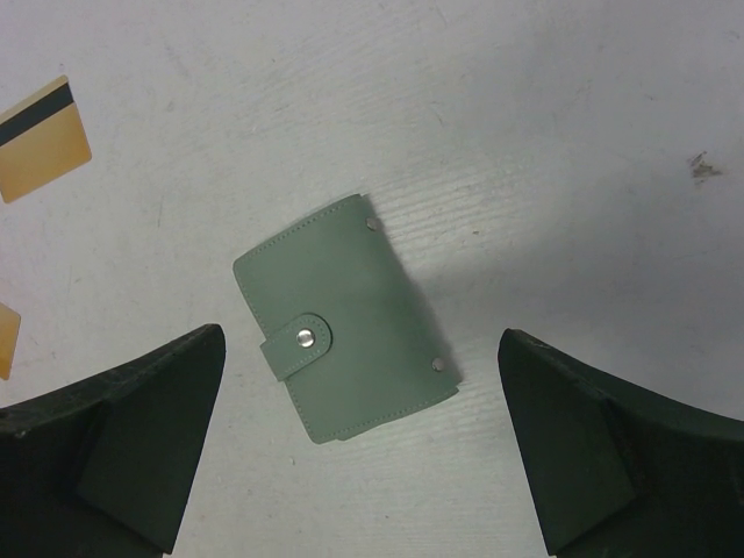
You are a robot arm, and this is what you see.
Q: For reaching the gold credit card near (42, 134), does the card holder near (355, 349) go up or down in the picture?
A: up
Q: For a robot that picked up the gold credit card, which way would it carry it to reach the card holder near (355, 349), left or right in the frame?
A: right
